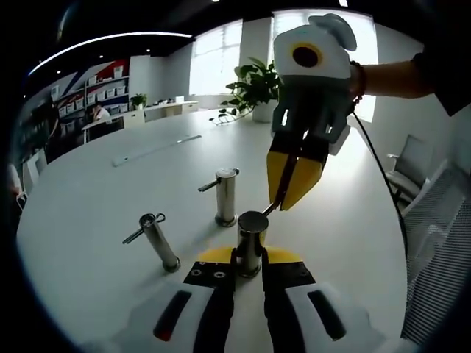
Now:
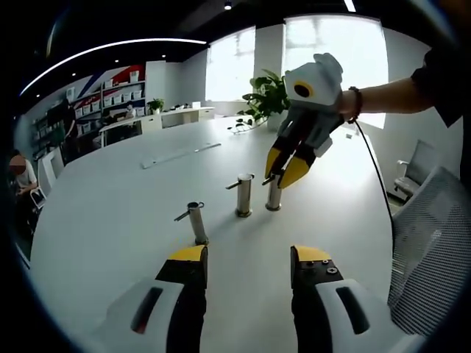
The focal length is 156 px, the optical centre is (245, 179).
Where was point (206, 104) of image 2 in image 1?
[190, 98]
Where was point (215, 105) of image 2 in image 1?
[199, 99]
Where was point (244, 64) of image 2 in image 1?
[229, 57]
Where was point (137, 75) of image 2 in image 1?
[122, 70]
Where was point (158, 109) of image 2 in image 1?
[141, 105]
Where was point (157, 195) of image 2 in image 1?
[124, 198]
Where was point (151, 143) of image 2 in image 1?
[128, 138]
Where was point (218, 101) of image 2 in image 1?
[202, 95]
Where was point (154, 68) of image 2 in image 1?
[138, 62]
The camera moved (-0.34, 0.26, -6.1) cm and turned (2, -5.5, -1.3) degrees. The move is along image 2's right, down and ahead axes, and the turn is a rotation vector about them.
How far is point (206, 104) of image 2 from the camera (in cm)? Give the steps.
Same point in image 1: (190, 98)
Lens distortion: too large to triangulate
Depth by eye ≈ 400.8 cm
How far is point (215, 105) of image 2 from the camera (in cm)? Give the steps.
Same point in image 1: (199, 99)
Lens distortion: too large to triangulate
Depth by eye ≈ 376.0 cm
